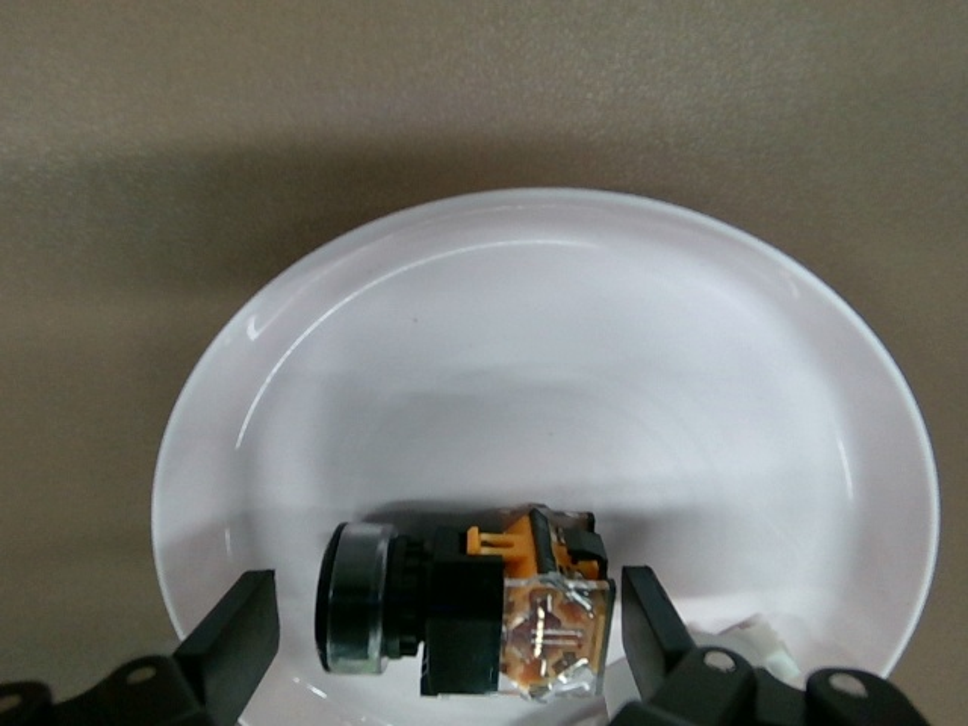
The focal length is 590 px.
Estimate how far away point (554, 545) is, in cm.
14.1
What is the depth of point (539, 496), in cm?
15.1
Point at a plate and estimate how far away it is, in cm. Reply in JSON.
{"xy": [616, 356], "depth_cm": 13.6}
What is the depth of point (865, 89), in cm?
11.9
